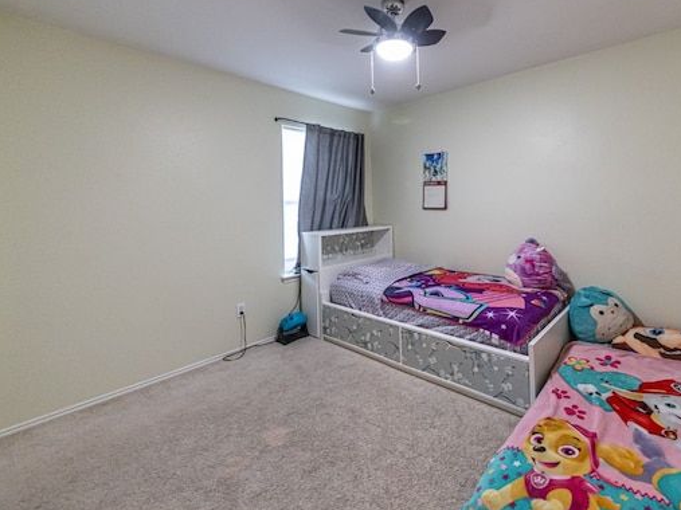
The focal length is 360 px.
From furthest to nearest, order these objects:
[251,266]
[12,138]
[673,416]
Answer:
[251,266], [12,138], [673,416]

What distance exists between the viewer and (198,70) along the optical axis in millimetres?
2986

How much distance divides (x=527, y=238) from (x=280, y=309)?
96.2 inches

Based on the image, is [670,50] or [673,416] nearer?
[673,416]

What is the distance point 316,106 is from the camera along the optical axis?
3839mm

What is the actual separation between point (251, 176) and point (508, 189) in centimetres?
238

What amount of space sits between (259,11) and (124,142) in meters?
1.32

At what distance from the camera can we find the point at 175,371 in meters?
2.93

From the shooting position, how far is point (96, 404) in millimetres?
2538

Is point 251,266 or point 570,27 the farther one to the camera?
point 251,266

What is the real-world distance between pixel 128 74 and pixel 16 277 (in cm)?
153

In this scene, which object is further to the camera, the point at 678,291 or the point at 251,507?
the point at 678,291

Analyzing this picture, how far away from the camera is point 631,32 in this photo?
235 centimetres

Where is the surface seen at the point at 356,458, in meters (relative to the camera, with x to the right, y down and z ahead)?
(0.09, 1.07, 1.84)

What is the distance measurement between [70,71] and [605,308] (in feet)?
13.2

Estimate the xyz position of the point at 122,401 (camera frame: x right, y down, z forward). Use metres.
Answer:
(-1.50, 1.02, 2.56)

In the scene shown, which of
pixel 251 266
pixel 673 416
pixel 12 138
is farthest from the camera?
pixel 251 266

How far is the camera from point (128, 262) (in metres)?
2.70

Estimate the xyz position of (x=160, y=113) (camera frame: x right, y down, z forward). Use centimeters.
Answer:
(-134, -107, 280)

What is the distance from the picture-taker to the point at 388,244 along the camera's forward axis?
432 cm

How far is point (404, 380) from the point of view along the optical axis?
8.64 feet

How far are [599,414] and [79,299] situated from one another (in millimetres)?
3155

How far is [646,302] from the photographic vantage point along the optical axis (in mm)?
2508
